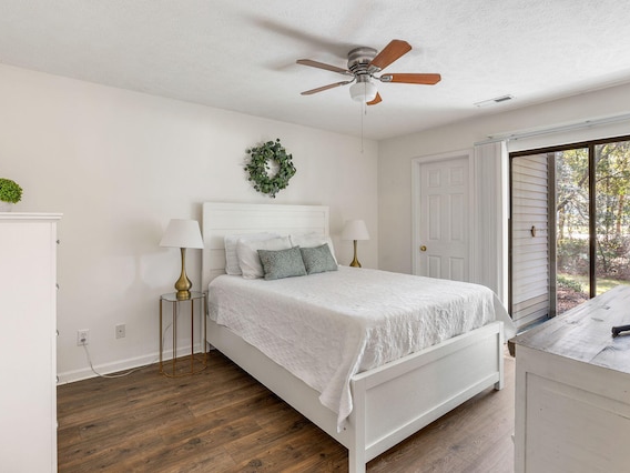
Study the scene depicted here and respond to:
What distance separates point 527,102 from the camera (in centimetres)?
330

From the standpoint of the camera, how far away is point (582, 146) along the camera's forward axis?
316cm

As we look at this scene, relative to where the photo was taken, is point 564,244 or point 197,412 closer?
point 197,412

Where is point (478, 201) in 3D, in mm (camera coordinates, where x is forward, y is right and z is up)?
(3795, 1849, 394)

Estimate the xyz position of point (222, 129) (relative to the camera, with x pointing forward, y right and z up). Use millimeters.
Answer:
(3532, -955, 1107)

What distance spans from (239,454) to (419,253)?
10.8ft

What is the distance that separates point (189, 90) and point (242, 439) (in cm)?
277

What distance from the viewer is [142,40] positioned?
2.22 metres

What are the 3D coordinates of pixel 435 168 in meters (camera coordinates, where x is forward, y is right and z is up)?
(4.29, 1.53, 0.87)

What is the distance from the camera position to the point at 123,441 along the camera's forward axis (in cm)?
203

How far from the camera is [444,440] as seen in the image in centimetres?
199

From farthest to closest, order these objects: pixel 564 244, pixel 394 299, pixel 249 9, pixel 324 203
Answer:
pixel 324 203 → pixel 564 244 → pixel 394 299 → pixel 249 9

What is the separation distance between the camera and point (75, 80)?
2808 mm

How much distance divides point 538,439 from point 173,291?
3.07 meters

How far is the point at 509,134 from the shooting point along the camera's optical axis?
3.51 metres

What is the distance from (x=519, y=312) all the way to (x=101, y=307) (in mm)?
4207

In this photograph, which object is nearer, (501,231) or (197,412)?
(197,412)

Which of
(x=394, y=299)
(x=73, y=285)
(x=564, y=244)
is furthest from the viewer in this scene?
(x=564, y=244)

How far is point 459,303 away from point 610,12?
1.87 metres

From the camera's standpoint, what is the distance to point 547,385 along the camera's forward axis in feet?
3.25

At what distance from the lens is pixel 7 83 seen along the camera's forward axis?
2.56 m

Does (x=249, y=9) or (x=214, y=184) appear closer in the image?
(x=249, y=9)

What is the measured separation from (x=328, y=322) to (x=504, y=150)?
9.50ft
